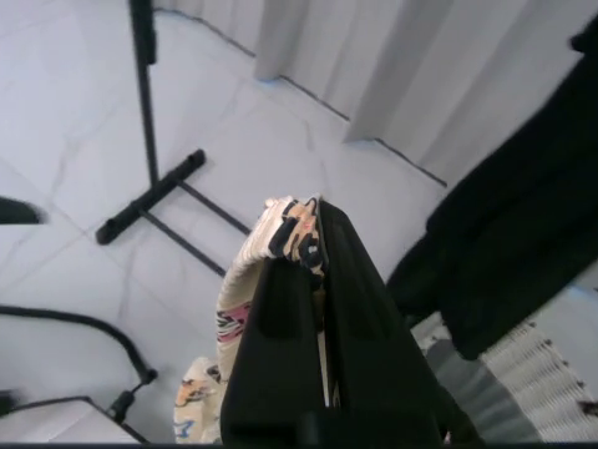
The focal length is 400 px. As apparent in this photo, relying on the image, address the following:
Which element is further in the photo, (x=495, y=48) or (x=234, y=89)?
(x=234, y=89)

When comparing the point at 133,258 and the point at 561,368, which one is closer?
the point at 561,368

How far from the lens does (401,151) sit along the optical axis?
141.4cm

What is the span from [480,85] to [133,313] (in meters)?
1.08

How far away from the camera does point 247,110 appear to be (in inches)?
53.98

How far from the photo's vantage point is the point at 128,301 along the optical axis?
3.139ft

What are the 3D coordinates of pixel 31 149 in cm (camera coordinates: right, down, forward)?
(-76.1, -21.5, 110.0)

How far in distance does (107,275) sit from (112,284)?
0.03m

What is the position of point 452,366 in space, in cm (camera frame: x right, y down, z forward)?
(30.6, 28.3, 82.7)

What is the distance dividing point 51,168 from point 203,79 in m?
0.59

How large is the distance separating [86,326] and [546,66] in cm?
125.0

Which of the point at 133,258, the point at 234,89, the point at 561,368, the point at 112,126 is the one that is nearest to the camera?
the point at 561,368

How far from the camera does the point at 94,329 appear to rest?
904mm

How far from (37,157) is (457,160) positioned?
125.6 cm

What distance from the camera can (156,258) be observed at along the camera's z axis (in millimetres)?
1028

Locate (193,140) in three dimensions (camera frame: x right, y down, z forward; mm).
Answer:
(-333, -265, 1256)

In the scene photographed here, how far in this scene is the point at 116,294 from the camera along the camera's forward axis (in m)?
0.96

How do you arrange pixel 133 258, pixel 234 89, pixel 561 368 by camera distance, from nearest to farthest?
1. pixel 561 368
2. pixel 133 258
3. pixel 234 89

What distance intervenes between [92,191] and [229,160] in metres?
0.40

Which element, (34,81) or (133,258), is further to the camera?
(34,81)

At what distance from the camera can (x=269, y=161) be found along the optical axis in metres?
1.28

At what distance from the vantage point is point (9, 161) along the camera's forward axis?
1.06 meters

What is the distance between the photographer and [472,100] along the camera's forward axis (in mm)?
1165
